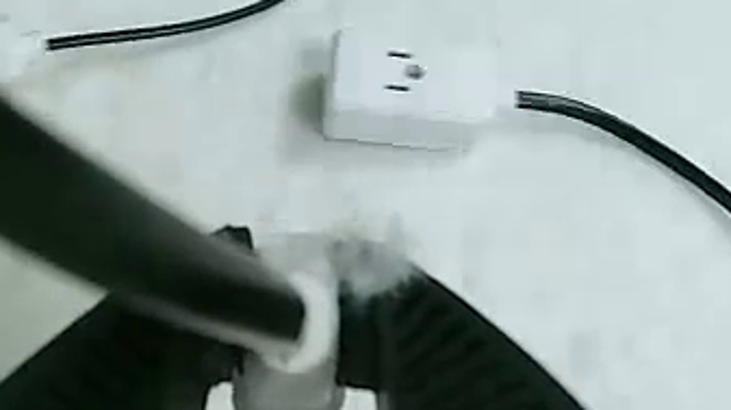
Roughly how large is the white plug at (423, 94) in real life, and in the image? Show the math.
Actual size ≈ 5.0 cm
Opposite edges: (327, 82), (497, 104)
Size in pixels = √((497 − 327)² + (104 − 82)²) = 171 px
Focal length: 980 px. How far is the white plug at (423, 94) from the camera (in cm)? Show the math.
Depth = focal length × actual size ÷ size in pixels = 980 × 5.0 ÷ 171 = 28.7 cm
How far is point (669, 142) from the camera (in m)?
0.300
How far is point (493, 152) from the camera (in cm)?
29.6
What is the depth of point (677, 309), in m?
0.270
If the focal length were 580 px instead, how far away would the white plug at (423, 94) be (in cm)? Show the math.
Depth = focal length × actual size ÷ size in pixels = 580 × 5.0 ÷ 171 = 17.0 cm
